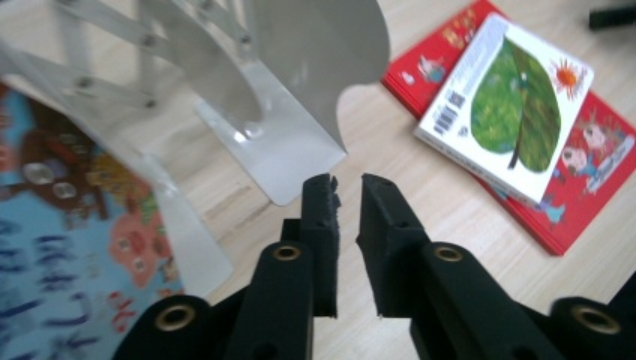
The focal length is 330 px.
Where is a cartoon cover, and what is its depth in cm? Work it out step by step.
Location: (497, 120)
Edge pixels: (452, 73), (564, 139)
Size in the image = sqrt((564 - 452)**2 + (139 - 73)**2) = 130 px
Physical size ~ 12.6 cm
Depth = focal length * physical size / size in the image = 330 * 12.6 / 130 = 32.0 cm
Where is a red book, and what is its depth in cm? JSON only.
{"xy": [597, 164], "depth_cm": 32.6}
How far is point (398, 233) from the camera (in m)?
0.08
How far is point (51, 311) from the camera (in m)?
0.14
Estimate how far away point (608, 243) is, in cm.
31.3
